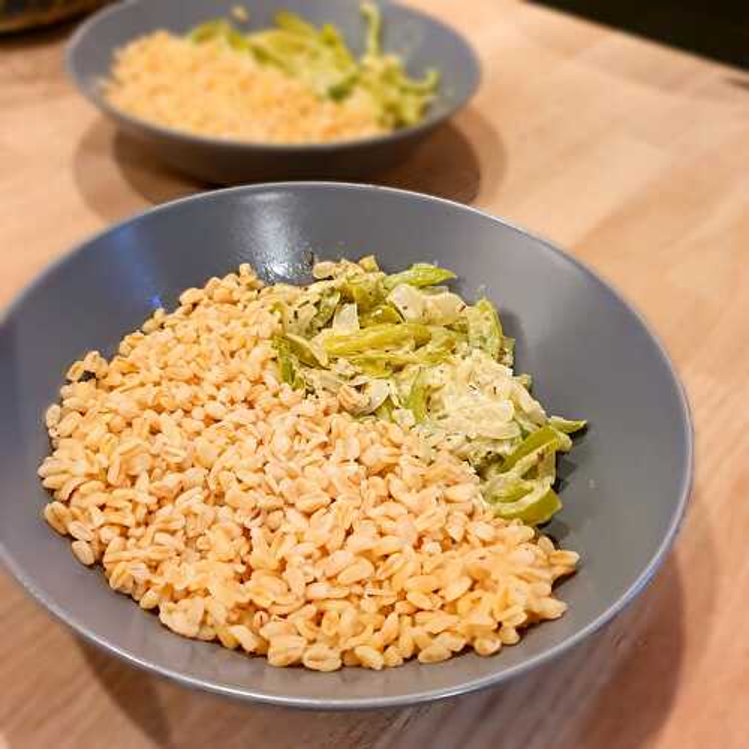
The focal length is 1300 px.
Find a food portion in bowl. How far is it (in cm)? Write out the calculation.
Position in the image: (318, 472)
Edge pixels: (48, 427), (556, 504)
Span in the image = sqrt((556 - 48)^2 + (504 - 427)^2) = 514 px
Physical span ≈ 16.0 cm
Distance from the camera = focal length * physical span / span in the image = 1300 * 16.0 / 514 = 40.5 cm
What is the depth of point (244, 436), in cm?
41.4
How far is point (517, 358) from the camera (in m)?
0.459
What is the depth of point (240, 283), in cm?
47.2
